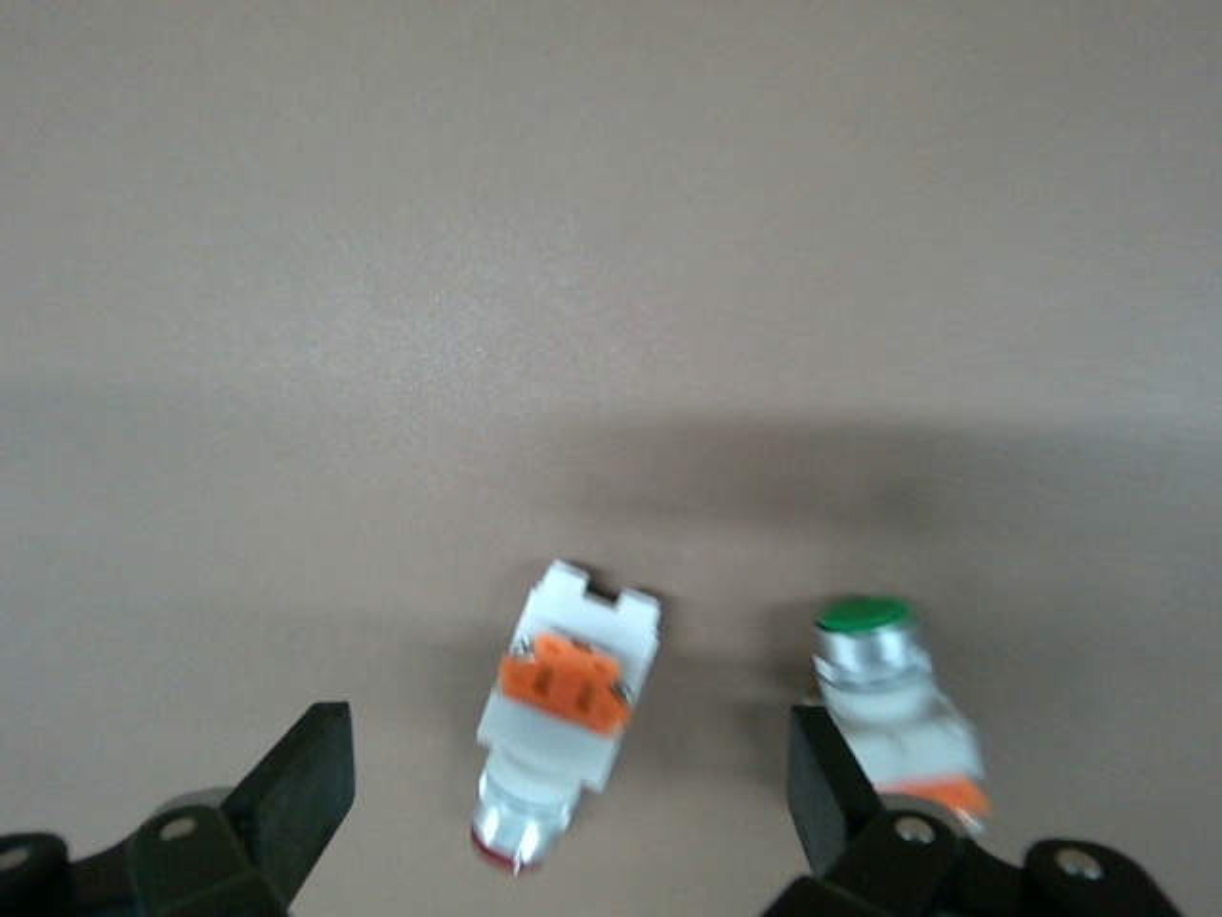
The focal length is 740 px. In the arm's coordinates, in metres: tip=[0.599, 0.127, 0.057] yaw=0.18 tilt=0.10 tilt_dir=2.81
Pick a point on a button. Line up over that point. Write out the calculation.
Button: pixel (554, 700)
Where the gripper would land: (590, 692)
Gap right in the image: about -0.010 m
Gap up in the image: about -0.002 m
Image right, in the arm's axes = (cos(yaw), sin(yaw)) = (cos(0.18), sin(0.18)) = (0.984, 0.179)
Image up, in the arm's axes = (-sin(yaw), cos(yaw)) = (-0.179, 0.984)
Move = gap right * image right + gap up * image up = -0.010 * (0.984, 0.179) + (-0.002) * (-0.179, 0.984) = (-0.009, -0.004) m
Target = tip + move = (0.599, 0.127) + (-0.009, -0.004) = (0.590, 0.123) m
Distance to move = sqrt((-0.009)^2 + (-0.004)^2) = 0.010 m
Lined up already (within 0.02 m)? 0.010 < 0.02, so yes
